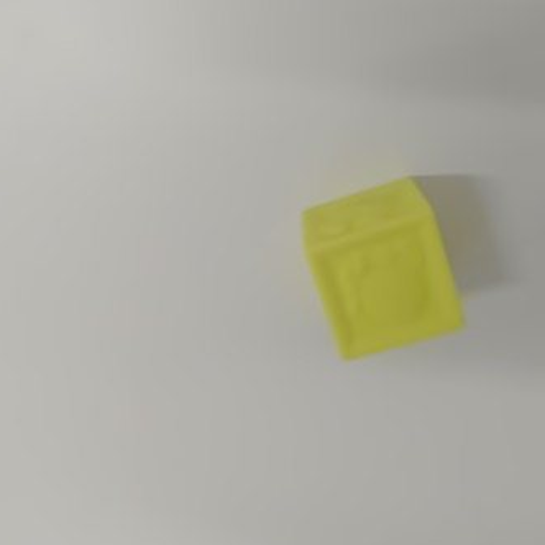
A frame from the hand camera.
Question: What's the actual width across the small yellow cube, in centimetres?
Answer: 5 centimeters

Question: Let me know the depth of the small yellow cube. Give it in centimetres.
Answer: 34 centimeters

